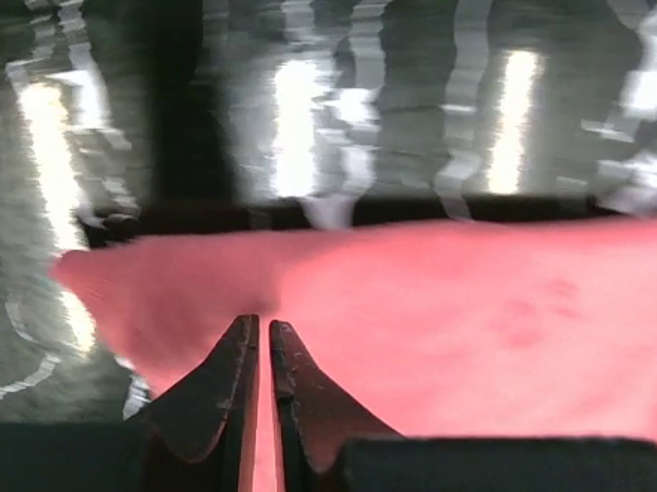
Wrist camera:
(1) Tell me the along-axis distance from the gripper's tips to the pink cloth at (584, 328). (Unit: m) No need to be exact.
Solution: Close to 0.02 m.
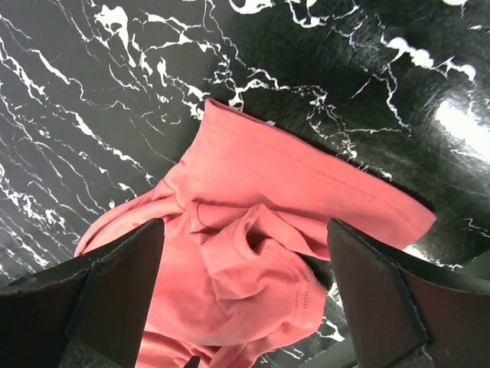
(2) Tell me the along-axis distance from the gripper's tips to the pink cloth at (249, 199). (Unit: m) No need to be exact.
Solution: Close to 0.08 m.
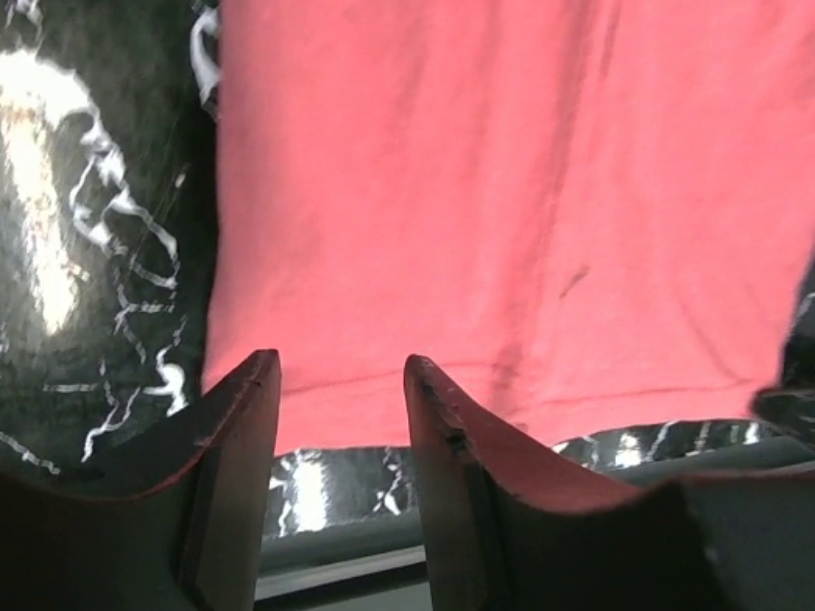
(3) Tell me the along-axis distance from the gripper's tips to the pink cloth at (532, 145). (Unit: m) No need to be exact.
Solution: Close to 0.09 m.
